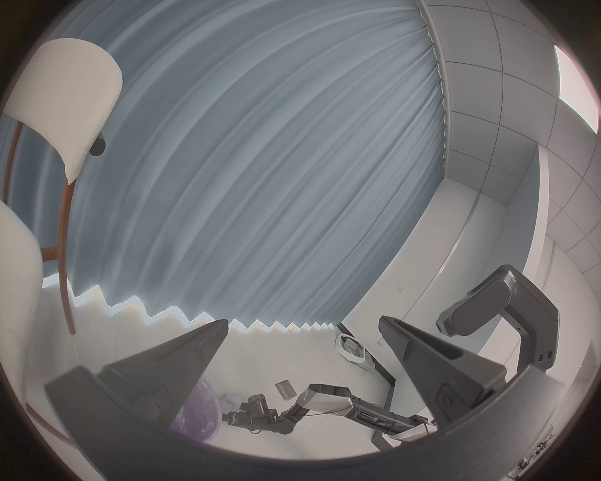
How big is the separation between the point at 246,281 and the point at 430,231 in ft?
6.910

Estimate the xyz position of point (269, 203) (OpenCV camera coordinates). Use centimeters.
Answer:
(-12.5, -15.3, 63.8)

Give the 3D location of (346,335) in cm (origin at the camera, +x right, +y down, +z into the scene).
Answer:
(54.8, 113.6, 175.5)

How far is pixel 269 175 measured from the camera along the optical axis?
614 mm

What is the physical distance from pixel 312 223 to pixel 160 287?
0.752m

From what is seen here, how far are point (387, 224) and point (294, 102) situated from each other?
46.09 inches

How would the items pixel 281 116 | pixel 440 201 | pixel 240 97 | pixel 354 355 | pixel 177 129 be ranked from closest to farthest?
1. pixel 177 129
2. pixel 240 97
3. pixel 281 116
4. pixel 354 355
5. pixel 440 201

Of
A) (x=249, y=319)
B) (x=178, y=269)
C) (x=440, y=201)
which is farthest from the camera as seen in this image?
(x=440, y=201)

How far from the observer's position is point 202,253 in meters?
0.640

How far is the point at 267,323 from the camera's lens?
1.070 metres

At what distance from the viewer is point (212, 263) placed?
653 millimetres

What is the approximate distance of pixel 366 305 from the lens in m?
1.912

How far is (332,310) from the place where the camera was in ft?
5.236

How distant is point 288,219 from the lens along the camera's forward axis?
2.472 ft

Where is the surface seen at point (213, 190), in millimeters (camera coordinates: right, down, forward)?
(-291, -169, 486)

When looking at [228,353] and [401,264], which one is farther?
[401,264]

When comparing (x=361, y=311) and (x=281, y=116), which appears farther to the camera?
(x=361, y=311)

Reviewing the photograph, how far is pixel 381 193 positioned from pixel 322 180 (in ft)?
1.742

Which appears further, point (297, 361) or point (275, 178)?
point (297, 361)

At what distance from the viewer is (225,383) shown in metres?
0.557

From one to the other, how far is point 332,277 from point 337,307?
24.56 inches

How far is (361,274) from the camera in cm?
150.4

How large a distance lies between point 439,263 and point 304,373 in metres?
1.827
